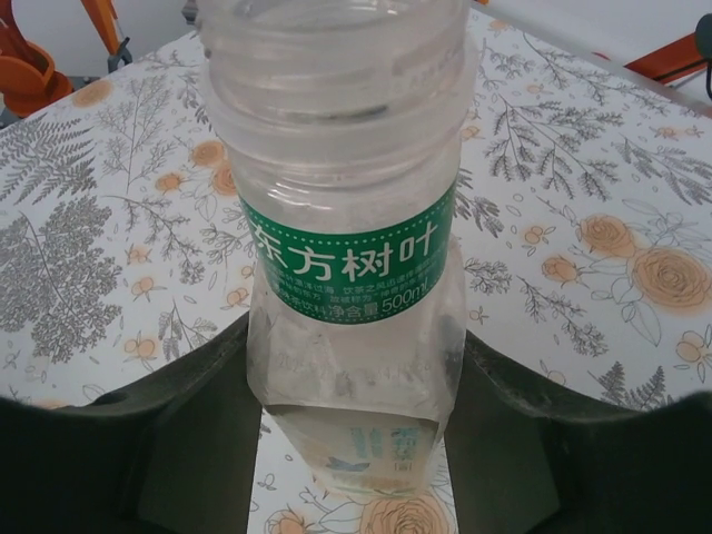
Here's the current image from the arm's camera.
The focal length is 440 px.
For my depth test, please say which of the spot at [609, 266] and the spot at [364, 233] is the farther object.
The spot at [609, 266] sits farther back.
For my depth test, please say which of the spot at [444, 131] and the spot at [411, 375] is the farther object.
The spot at [411, 375] sits farther back.
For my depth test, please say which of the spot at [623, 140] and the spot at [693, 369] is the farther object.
The spot at [623, 140] sits farther back.
